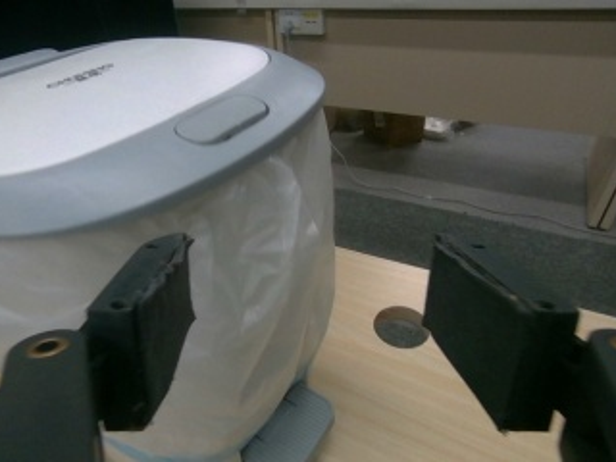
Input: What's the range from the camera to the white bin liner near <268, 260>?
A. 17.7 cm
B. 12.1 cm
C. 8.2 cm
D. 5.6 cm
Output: A. 17.7 cm
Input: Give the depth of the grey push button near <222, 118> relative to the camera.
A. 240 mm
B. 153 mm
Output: B. 153 mm
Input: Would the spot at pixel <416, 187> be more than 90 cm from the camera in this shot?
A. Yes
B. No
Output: A. Yes
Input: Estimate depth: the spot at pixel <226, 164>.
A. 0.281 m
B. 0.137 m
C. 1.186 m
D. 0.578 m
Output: B. 0.137 m
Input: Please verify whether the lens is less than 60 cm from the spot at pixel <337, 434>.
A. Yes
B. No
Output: A. Yes
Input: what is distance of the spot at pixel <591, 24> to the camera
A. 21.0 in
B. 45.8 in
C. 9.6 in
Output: B. 45.8 in
